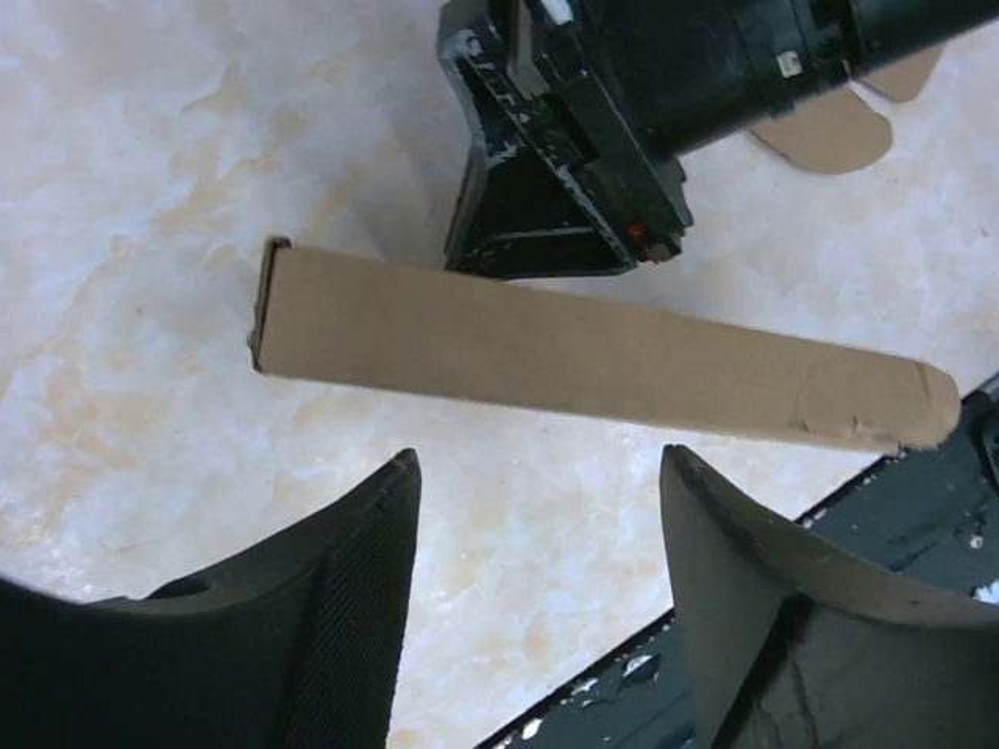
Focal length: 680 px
- how wide would u say the brown carton at x=370, y=323 is
Use a full sentence.
- A gripper closing on the brown carton at x=370, y=323 needs an opening of about 1.2 in.
